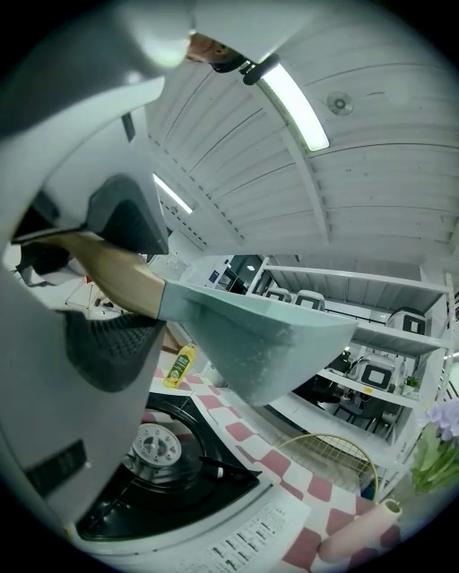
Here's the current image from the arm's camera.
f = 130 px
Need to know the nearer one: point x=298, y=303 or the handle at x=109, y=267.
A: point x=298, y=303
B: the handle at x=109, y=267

B

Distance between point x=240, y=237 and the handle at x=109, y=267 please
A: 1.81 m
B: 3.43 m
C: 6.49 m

B

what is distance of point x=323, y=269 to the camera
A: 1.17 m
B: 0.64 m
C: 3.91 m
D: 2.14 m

A

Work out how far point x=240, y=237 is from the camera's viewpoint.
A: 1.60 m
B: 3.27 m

B

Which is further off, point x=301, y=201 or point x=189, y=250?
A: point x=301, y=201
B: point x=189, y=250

B

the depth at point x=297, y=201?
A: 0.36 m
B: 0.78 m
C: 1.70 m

C

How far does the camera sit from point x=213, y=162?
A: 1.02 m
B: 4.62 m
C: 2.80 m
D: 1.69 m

D

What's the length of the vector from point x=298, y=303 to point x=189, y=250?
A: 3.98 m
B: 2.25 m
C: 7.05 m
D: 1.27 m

A

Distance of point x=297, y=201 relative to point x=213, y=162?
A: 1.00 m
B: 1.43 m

B

